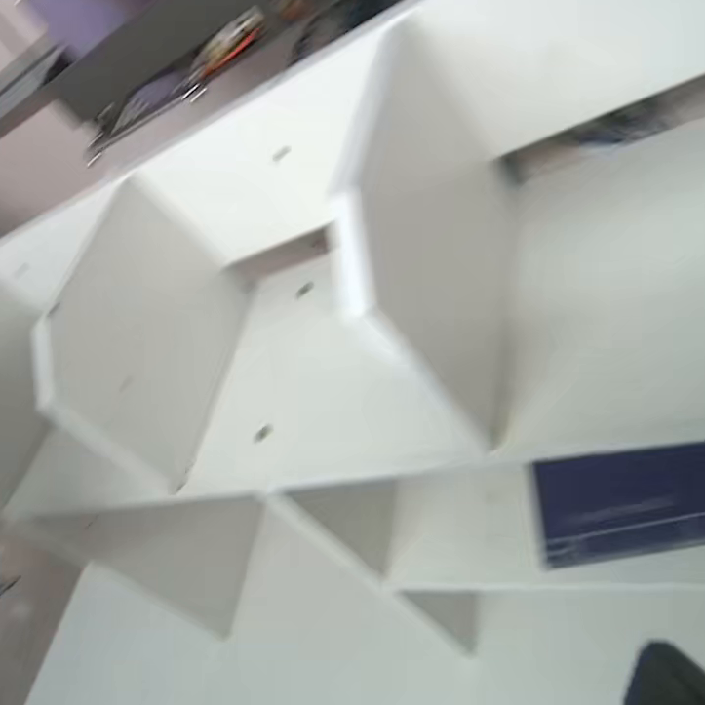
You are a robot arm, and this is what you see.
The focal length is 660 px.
[request] To give the blue book located at (698,493) more sideways clearance from the divider located at (138,327), which way should the blue book located at (698,493) be slid in the image, right or left?
[reply] right
[request] To put a marker next to the divider located at (138,327) on the side nearest the blue book located at (698,493), should it go on the left or right of the divider located at (138,327) in the photo?
[reply] right
